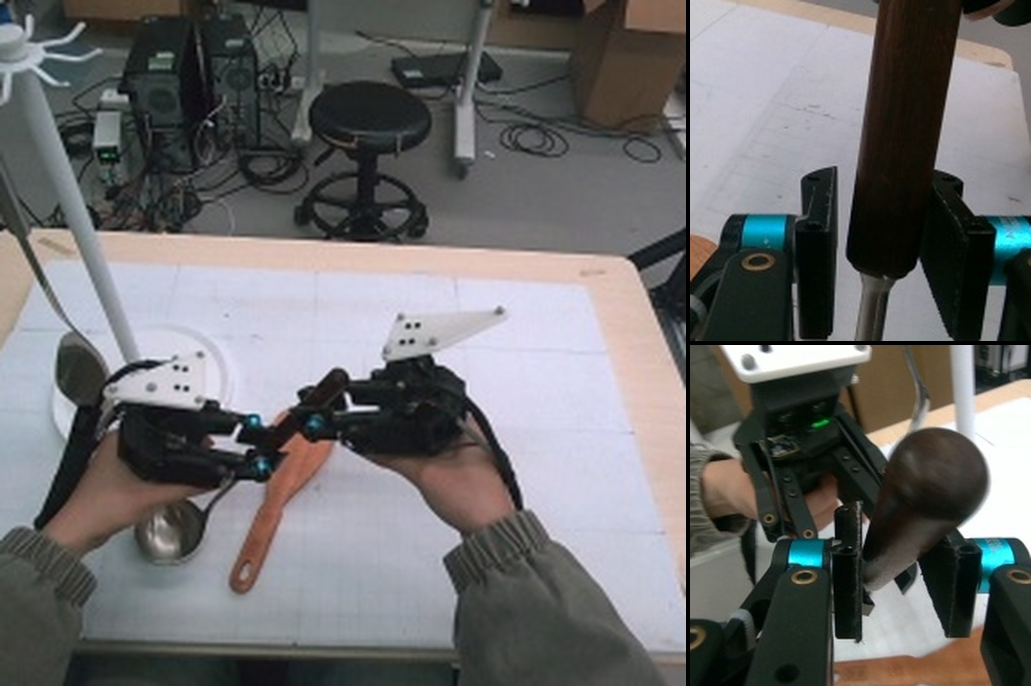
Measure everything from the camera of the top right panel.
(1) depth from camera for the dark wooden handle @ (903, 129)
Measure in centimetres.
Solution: About 8.3 centimetres.
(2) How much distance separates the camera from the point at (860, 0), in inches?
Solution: About 92.3 inches.
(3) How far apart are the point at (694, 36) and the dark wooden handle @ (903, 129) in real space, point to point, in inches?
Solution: About 16.8 inches.
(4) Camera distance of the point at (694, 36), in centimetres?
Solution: About 43.2 centimetres.
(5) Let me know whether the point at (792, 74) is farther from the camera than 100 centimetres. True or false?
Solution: False.
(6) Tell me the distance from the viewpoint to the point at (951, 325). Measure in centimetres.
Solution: About 8.2 centimetres.
